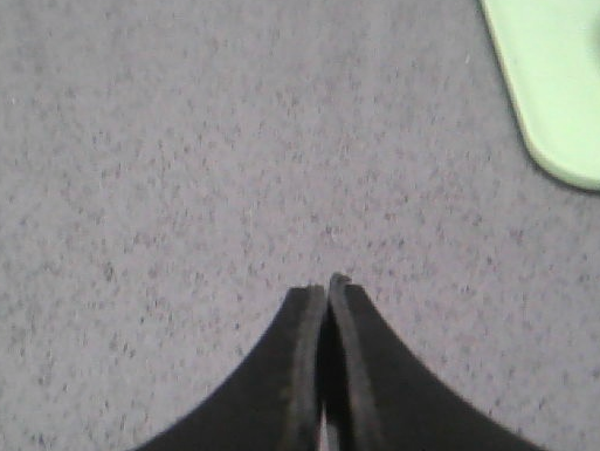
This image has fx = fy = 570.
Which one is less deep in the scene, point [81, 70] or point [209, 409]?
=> Point [209, 409]
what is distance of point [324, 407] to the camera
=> 10.3 cm
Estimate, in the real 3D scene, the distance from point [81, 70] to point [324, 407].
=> 32.5 cm
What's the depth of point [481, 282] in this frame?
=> 26.7 cm
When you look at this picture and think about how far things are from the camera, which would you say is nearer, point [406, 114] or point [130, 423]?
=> Point [130, 423]
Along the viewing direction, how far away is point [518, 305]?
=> 26.0 cm
